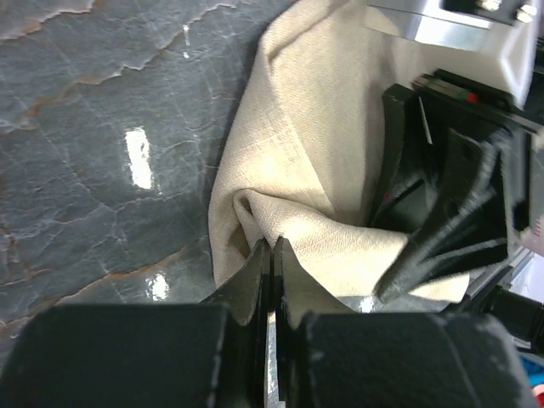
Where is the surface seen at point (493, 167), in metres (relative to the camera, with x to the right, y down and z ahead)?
(0.097, -0.017, 0.148)

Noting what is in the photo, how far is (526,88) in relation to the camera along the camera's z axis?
0.533 feet

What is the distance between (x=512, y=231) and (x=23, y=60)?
0.22 meters

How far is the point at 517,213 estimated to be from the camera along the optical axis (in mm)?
177

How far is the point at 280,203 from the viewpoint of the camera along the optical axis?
153 millimetres

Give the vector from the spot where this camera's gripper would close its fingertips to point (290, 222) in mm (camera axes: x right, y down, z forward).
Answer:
(8, -11, 2)

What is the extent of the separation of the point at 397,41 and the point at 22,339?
22.9cm

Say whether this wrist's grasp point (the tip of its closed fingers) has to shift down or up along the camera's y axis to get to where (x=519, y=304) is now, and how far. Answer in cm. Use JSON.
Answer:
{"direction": "down", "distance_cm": 12.6}

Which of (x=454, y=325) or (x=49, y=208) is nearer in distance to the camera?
(x=454, y=325)

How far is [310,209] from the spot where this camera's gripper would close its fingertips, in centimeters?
3.0

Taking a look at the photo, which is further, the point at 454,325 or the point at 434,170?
the point at 434,170

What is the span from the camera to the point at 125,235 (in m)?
0.13

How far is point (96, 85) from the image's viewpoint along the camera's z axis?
0.11 meters

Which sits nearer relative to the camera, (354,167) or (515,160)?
(515,160)

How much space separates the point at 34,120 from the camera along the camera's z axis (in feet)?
0.34

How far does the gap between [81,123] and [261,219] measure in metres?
0.08

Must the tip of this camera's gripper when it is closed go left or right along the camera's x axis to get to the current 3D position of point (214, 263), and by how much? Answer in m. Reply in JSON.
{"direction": "left", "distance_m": 0.028}

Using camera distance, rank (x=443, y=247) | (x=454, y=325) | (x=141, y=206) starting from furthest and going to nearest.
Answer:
(x=443, y=247) > (x=141, y=206) > (x=454, y=325)

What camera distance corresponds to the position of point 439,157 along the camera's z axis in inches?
7.56

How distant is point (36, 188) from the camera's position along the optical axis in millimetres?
107

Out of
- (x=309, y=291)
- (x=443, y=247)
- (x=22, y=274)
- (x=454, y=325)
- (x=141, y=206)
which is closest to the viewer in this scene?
(x=454, y=325)

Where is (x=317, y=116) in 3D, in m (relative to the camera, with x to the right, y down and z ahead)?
(0.022, -0.048, 0.179)

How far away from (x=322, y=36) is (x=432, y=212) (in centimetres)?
10.8

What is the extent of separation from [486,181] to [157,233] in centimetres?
14.9

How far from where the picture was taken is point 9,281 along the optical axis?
0.354 feet

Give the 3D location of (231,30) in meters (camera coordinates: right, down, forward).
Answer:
(-0.019, -0.073, 0.139)

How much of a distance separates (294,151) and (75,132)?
8.9cm
